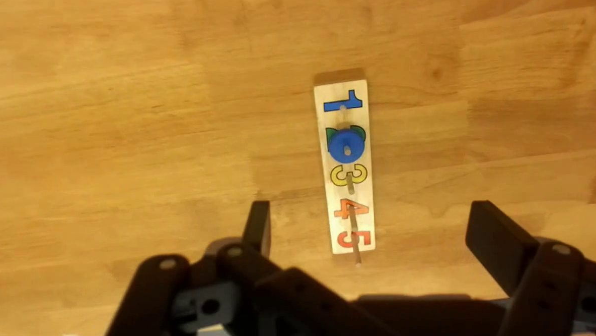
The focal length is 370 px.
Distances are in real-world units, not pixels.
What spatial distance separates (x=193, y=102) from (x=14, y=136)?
0.207 meters

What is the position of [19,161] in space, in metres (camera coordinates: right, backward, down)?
(-0.317, -0.428, -0.008)

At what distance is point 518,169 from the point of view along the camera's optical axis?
420mm

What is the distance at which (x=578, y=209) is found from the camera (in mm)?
442

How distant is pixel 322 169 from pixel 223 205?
129 mm

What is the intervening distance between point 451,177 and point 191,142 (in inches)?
11.83

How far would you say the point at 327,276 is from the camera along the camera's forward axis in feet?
1.633

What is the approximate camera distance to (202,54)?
37.0 cm

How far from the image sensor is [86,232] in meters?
0.472

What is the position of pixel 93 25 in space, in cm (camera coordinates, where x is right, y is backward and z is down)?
(-19.6, -36.0, -13.6)

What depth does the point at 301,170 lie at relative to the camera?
1.399 feet

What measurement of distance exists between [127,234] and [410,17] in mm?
414

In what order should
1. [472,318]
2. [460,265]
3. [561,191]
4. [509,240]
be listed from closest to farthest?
[472,318] → [509,240] → [561,191] → [460,265]

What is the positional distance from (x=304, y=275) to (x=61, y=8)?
38.6 centimetres

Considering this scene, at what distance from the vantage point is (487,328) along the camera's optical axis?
0.084m

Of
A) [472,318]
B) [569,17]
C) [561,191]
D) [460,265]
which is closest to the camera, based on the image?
[472,318]

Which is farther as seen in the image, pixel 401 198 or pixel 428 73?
pixel 401 198

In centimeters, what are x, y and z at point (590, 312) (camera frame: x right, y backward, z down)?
(9.0, -11.2, 4.5)

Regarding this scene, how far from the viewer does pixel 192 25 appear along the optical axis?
35.8 centimetres

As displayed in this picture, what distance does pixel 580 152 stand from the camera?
0.409 m

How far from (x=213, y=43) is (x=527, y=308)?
350 mm

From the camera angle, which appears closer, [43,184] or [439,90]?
[439,90]
